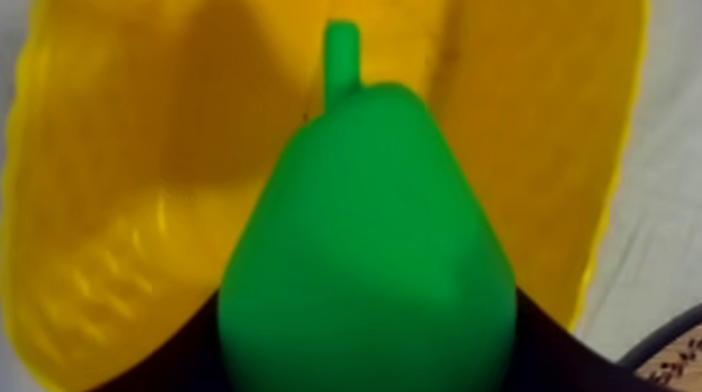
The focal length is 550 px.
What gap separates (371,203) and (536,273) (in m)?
0.115

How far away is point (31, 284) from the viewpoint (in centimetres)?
15.5

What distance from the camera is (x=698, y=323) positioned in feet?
1.013

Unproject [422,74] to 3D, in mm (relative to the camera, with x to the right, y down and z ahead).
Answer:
(35, -59, 260)

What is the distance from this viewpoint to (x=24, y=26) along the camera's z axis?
237 mm

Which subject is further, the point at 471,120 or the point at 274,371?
the point at 471,120

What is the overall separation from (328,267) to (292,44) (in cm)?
17.1

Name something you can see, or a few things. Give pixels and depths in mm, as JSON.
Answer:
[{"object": "green pear", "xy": [368, 287], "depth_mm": 100}]

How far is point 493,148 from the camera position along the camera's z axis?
0.228 meters

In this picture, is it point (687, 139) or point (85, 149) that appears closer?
point (85, 149)

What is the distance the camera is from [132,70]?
0.203 metres

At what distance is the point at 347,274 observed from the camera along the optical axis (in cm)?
10.1

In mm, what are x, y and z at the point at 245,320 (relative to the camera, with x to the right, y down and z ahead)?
(-21, 25, 108)

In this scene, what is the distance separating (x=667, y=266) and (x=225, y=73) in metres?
0.282

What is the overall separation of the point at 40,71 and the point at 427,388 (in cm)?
14.2

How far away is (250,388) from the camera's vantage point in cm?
10.8

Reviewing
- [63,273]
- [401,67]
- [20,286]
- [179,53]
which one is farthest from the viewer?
[401,67]

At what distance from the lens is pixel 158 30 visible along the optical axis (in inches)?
8.45
